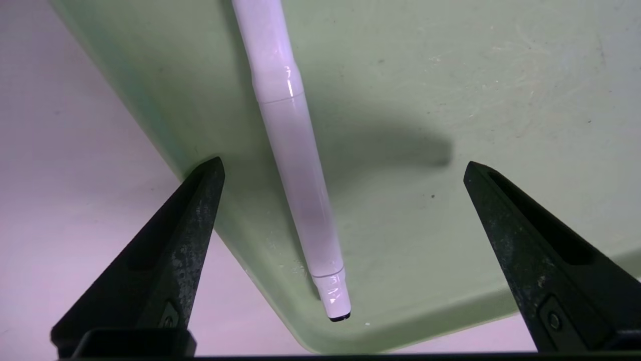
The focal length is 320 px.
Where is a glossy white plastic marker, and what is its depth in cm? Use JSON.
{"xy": [277, 79], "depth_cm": 10.7}
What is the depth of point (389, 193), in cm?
14.1
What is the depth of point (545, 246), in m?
0.080
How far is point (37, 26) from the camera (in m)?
0.104
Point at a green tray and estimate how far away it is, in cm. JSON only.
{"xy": [450, 83], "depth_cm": 11.8}
